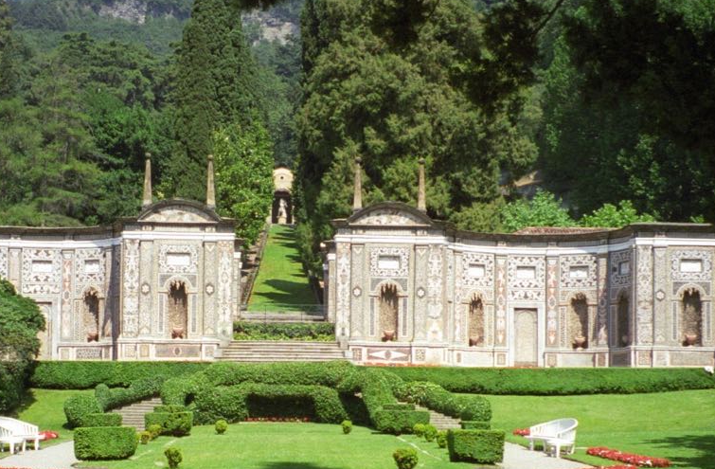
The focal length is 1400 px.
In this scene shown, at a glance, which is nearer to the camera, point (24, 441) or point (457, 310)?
point (24, 441)

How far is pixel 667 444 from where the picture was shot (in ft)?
113

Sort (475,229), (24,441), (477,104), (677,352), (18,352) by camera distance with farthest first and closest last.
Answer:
1. (475,229)
2. (677,352)
3. (18,352)
4. (24,441)
5. (477,104)

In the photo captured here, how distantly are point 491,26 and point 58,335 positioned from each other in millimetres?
37852

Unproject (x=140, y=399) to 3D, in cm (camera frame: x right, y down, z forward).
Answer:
(-672, 510, 4337)

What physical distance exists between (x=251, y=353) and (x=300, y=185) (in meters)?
29.7

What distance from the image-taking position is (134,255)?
53.0m

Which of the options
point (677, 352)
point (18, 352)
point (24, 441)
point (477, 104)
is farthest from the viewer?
point (677, 352)

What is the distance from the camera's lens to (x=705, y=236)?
5194 centimetres

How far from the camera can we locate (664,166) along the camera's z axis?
70862 mm

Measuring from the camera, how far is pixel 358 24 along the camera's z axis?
66.1m

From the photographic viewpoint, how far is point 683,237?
51.9 m

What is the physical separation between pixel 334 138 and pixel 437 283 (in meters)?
14.0

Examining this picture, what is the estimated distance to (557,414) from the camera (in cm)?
4321

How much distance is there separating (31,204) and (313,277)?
17.1 metres

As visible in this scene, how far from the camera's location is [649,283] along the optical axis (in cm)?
5213

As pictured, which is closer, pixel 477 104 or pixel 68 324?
pixel 477 104

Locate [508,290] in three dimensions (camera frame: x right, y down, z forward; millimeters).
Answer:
(5930, 2201, 55369)

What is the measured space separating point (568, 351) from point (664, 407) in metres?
11.0

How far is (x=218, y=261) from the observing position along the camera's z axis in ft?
175

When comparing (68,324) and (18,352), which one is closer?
(18,352)

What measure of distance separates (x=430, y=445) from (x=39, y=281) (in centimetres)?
2533

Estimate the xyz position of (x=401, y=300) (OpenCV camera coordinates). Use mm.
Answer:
(1655, 2520, 53369)
